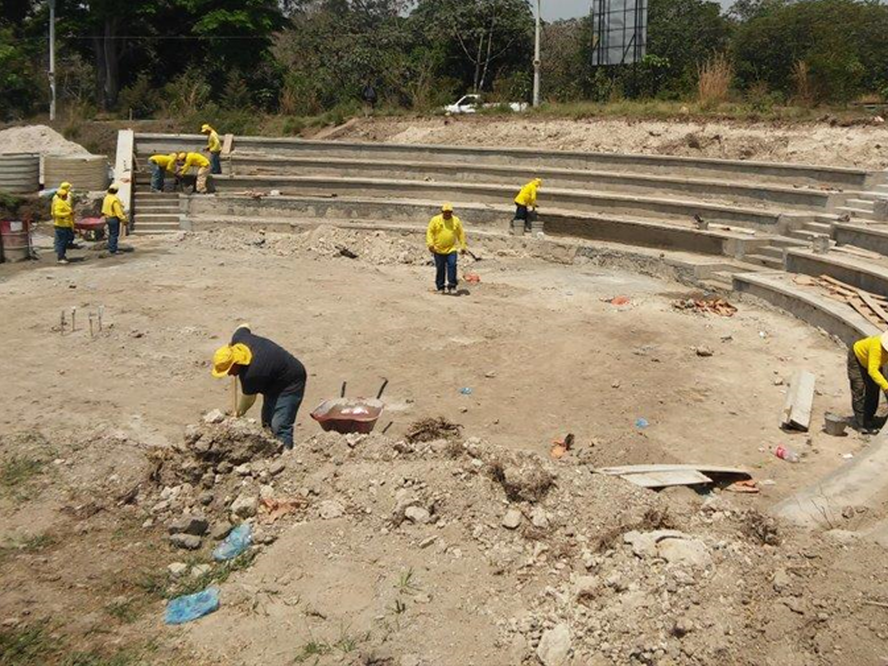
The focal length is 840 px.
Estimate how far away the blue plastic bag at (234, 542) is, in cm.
517.2
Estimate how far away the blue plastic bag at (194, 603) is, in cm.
455.9
